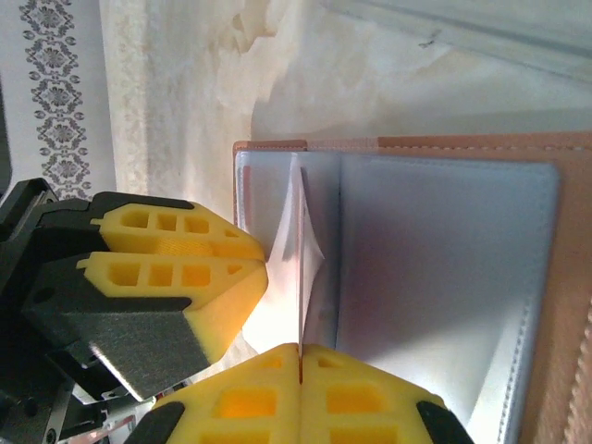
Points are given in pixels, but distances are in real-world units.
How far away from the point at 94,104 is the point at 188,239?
615 millimetres

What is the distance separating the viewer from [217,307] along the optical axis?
12.5 centimetres

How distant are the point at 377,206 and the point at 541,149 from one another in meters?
0.045

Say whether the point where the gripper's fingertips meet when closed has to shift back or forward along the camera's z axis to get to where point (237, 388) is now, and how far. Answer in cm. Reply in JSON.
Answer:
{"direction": "back", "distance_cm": 2.3}

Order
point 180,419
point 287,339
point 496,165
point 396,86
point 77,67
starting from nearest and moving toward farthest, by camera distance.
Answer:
point 180,419
point 496,165
point 396,86
point 287,339
point 77,67

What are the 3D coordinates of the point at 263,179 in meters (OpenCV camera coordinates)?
(-0.014, -0.020, 0.155)

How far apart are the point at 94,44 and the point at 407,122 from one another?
0.689m

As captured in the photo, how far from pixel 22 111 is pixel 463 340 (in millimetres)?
716

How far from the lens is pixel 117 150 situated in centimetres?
56.3

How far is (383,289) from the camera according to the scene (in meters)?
0.110

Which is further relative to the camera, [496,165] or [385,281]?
[385,281]

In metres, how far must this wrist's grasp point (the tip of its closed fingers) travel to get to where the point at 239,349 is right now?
0.146

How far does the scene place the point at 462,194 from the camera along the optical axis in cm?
8.7

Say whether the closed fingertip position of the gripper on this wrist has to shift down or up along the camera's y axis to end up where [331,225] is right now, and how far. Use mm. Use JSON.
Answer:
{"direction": "up", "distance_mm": 36}

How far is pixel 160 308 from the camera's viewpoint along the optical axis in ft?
0.372

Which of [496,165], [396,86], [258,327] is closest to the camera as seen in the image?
[496,165]

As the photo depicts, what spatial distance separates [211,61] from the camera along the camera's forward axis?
214 millimetres

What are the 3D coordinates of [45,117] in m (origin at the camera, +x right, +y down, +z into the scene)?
(-0.414, -0.180, 0.594)

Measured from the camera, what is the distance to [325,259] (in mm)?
122

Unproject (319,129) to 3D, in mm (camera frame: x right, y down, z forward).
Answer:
(9, -36, 136)

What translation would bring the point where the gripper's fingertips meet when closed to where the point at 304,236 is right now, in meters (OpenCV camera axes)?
(0.002, -0.032, 0.027)

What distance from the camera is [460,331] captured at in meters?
0.091

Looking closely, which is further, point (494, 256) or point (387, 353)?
point (387, 353)

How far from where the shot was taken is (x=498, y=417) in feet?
0.279

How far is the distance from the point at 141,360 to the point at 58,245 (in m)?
0.051

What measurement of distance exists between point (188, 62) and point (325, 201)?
184mm

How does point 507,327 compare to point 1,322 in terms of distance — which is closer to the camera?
point 507,327
